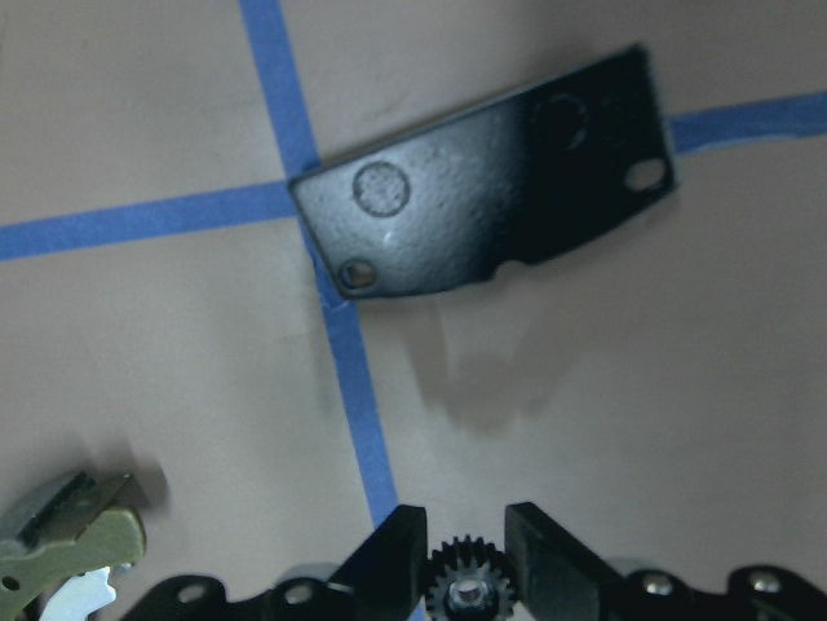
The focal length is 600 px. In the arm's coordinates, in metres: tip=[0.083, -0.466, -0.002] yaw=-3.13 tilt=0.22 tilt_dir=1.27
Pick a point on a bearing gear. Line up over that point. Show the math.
Bearing gear: at (469, 572)
Spot straight below the gripper: (463, 528)
Offset right in the picture ~ 0.001 m
Offset up in the picture ~ 0.009 m, ignoring height (the point only appears below the landing spot because of the viewpoint)
Picture right, in the arm's axes = (cos(yaw), sin(yaw)) = (cos(-3.13), sin(-3.13)) = (-1.000, -0.012)
Picture up, in the arm's axes = (-sin(yaw), cos(yaw)) = (0.012, -1.000)
Move = offset right * picture right + offset up * picture up = 0.001 * (-1.000, -0.012) + 0.009 * (0.012, -1.000) = (-0.001, -0.009) m
Target = tip + move = (0.083, -0.466) + (-0.001, -0.009) = (0.082, -0.475) m
Length of the move = sqrt((-0.001)**2 + (-0.009)**2) = 0.009 m
Lined up before the move (within 0.02 m)? 0.009 < 0.02, so yes
